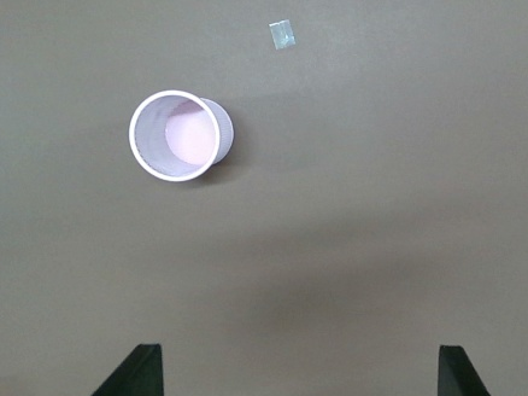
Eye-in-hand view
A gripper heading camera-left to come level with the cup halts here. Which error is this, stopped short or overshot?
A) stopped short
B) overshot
A) stopped short
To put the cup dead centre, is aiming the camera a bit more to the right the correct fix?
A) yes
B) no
B) no
